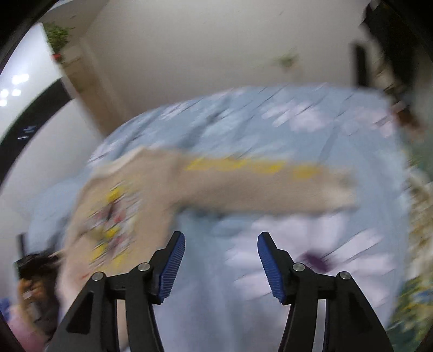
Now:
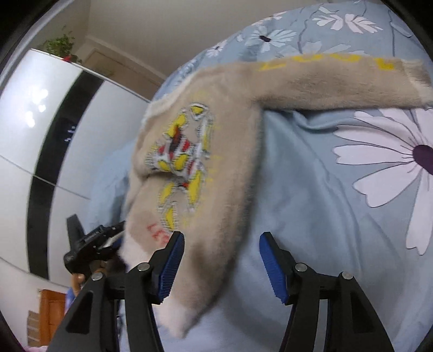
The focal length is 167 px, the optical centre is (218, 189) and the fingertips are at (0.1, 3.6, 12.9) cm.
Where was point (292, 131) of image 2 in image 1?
[198, 233]
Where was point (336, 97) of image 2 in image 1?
[248, 203]
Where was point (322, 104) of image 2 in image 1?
[234, 208]
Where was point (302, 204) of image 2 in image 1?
[192, 290]
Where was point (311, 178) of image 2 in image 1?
[202, 272]
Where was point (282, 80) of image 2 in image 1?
[201, 185]
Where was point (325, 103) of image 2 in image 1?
[237, 207]
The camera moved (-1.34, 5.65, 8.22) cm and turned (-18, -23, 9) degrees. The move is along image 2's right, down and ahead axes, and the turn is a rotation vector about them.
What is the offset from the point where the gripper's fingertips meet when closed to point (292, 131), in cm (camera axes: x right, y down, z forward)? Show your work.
In image 1: (198, 233)
Lens distortion: too large to triangulate
Estimated depth ~ 19.1 cm
Right of the camera ~ 9.7 cm
Down from the camera ~ -7.5 cm
Offset = (right, down, depth) - fingertips = (9.7, -7.5, 19.1) - (0.1, 3.6, 12.9) = (9.6, -11.1, 6.2) cm
Between the fingers? no
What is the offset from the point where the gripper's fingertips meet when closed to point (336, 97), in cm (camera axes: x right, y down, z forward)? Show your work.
In image 1: (248, 203)
Lens distortion: too large to triangulate
Estimated depth ~ 15.0 cm
Right of the camera ~ 15.5 cm
Down from the camera ~ -11.9 cm
Offset = (right, down, depth) - fingertips = (15.5, -11.9, 15.0) - (0.1, 3.6, 12.9) = (15.4, -15.5, 2.1) cm
Between the fingers? no
